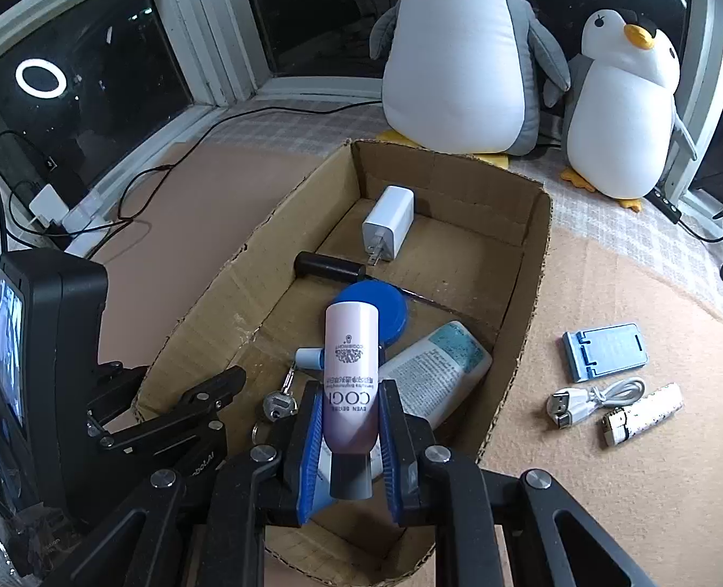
**Question:** Estimate how far from the lens the key near column 280, row 402 is. Tell me briefly.
**Answer:** 190mm from the camera.

**Question:** Which lies at a shorter distance from the camera: the blue round lid near column 391, row 308 or the white lotion tube near column 442, row 367? Tell me briefly.
**Answer:** That would be the white lotion tube.

**Question:** What's the camera's distance to the pink tube near column 351, row 367? Tell me briefly.
**Answer:** The camera is 109mm from the pink tube near column 351, row 367.

**Question:** Camera distance of the spot at column 556, row 378? Tell me briefly.
**Answer:** The depth is 190mm.

**Question:** What's the camera depth reading for the black cylinder near column 330, row 266? Tell me briefly.
**Answer:** Depth: 238mm.

**Question:** how far away is the blue phone stand near column 606, row 351 from the camera in this shot
Tell me briefly.
**Answer:** Maybe 190mm.

**Question:** Which lies at a shorter distance from the camera: the spot at column 319, row 203 or the spot at column 458, row 339? Tell me briefly.
**Answer:** The spot at column 458, row 339 is closer.

